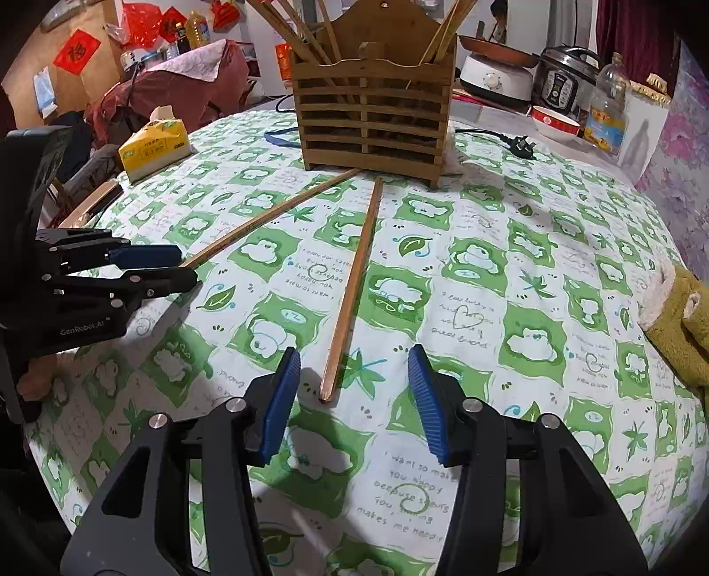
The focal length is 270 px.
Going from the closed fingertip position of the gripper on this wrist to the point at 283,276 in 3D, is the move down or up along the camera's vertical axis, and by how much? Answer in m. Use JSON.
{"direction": "up", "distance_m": 0.041}

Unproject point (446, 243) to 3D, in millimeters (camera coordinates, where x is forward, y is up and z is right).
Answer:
(184, 28, 64)

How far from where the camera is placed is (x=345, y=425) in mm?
109

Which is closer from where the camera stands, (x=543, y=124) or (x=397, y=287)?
(x=397, y=287)

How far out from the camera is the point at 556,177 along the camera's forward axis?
26.7 centimetres

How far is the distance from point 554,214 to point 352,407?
0.820 feet

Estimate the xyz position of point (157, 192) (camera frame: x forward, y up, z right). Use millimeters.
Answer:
(272, 119, -256)

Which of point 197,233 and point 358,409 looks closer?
point 358,409

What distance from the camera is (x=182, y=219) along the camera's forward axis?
0.222 m

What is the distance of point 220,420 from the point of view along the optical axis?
2.53 inches

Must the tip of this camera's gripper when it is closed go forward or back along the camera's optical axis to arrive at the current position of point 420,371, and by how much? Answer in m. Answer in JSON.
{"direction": "back", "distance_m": 0.029}

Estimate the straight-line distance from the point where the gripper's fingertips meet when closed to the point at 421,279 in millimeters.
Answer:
65

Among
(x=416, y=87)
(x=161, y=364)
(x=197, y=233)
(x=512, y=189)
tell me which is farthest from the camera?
(x=512, y=189)

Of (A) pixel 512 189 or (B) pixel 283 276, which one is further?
(A) pixel 512 189

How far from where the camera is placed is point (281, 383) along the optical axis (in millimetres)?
88

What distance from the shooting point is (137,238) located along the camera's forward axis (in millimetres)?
209

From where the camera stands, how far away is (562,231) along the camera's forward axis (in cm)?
19.2

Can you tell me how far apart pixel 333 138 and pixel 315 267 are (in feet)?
0.473

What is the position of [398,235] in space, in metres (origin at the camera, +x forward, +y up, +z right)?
(0.191, 0.034, 0.031)

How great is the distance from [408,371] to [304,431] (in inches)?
2.18

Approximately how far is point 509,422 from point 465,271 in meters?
0.113

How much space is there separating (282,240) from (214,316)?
75 millimetres

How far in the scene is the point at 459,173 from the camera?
254mm

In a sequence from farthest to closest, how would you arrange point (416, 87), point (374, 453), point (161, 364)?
point (416, 87), point (161, 364), point (374, 453)

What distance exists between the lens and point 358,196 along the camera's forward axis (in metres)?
0.228

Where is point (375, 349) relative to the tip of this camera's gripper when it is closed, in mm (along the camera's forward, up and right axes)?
(5, 3, 9)
